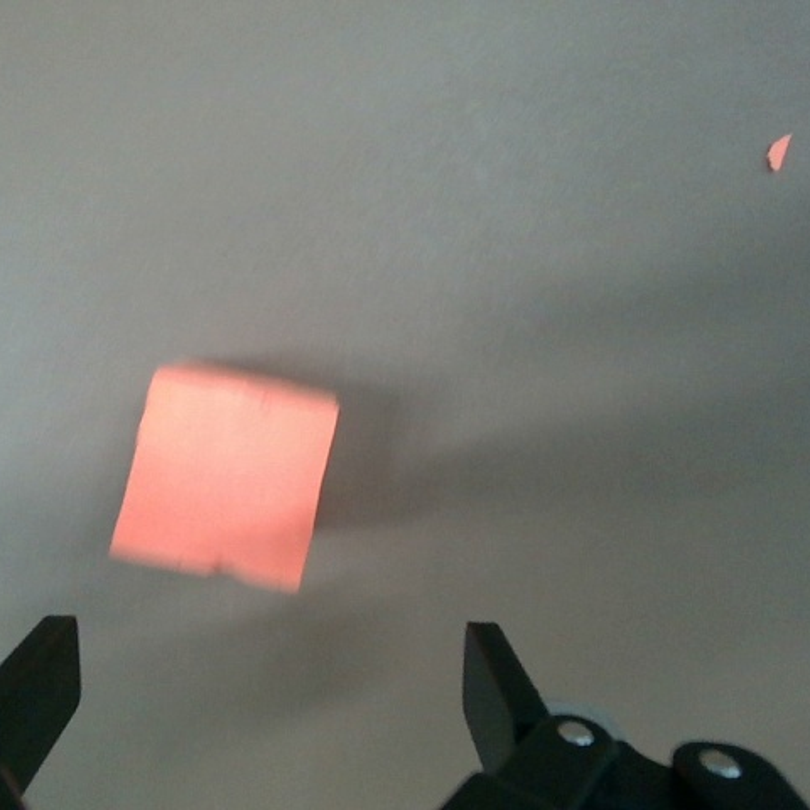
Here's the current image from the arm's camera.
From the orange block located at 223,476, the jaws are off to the right as seen in the photo.
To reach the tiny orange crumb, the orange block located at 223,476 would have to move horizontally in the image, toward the right.
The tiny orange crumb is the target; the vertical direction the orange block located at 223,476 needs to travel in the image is up.
